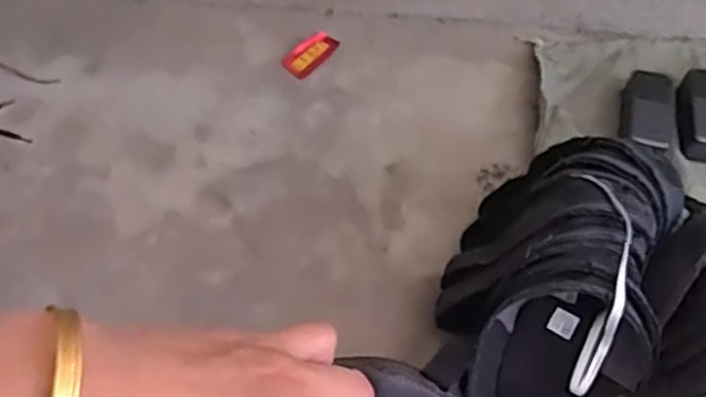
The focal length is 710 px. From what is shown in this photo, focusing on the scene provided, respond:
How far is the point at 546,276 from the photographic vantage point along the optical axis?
2.509 ft

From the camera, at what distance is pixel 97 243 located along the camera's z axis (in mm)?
965

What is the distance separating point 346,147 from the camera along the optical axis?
3.321ft

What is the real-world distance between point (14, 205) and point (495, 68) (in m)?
0.728

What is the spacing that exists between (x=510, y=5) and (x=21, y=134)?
766 millimetres

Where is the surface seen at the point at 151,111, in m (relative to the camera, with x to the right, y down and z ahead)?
(-0.290, -0.125, 1.012)

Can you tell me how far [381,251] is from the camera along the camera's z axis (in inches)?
36.54

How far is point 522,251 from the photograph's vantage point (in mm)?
785

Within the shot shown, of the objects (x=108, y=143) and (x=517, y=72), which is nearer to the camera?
(x=108, y=143)

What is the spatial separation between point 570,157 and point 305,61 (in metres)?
0.437

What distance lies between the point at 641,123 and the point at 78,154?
2.591 ft

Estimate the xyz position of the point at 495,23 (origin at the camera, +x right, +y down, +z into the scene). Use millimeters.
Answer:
(224, -276, 1144)

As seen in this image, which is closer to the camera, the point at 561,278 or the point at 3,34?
the point at 561,278

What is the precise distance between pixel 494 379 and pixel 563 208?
7.93 inches

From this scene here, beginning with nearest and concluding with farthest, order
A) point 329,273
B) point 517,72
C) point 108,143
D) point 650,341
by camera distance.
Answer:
point 650,341, point 329,273, point 108,143, point 517,72

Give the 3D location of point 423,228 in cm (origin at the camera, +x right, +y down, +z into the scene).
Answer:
(9.3, 4.0, 96.4)

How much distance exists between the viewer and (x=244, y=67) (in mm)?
1082

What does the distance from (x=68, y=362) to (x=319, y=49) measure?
94.4 centimetres

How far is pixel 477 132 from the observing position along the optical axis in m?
1.030

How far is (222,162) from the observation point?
3.312 feet

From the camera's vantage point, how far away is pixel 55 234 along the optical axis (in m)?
0.960

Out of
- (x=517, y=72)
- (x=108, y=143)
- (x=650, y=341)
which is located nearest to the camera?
(x=650, y=341)

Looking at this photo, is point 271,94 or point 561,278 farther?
point 271,94
